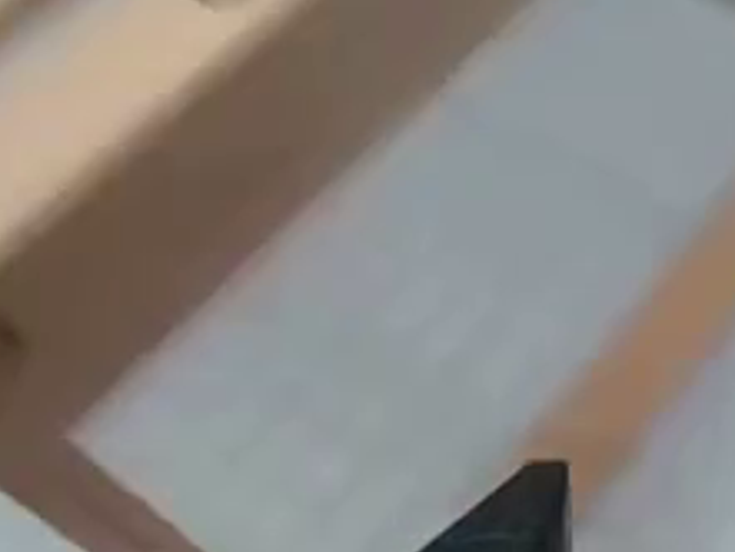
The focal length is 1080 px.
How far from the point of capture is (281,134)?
0.142m

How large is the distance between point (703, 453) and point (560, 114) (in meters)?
0.125

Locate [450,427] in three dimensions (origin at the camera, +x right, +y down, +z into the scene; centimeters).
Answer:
(2.2, 3.9, 28.1)

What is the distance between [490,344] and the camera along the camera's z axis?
0.961 ft

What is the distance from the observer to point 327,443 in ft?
0.945

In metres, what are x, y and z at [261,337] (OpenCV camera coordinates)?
(-0.027, 0.017, 0.312)

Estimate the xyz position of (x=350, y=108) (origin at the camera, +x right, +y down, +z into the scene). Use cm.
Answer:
(-0.1, -2.2, 14.8)

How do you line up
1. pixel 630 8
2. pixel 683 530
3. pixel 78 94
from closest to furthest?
1. pixel 78 94
2. pixel 683 530
3. pixel 630 8

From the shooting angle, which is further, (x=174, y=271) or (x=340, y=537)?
(x=340, y=537)

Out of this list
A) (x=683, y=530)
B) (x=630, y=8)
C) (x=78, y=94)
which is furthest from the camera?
(x=630, y=8)

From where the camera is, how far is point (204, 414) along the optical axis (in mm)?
302

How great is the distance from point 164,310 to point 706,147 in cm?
21.7

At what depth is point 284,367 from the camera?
0.305 metres

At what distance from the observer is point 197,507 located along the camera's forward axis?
28.7cm

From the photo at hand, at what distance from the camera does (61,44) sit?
0.468 ft

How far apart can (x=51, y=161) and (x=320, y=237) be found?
20.2cm

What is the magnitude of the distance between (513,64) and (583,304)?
0.097 meters

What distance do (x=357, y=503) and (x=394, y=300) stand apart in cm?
6.1

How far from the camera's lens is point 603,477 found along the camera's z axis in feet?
0.850

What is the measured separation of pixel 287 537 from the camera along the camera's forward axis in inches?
10.84

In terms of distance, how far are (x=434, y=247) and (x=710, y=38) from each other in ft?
0.382

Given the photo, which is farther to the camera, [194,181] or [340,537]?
[340,537]

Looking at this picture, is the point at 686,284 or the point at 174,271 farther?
the point at 686,284
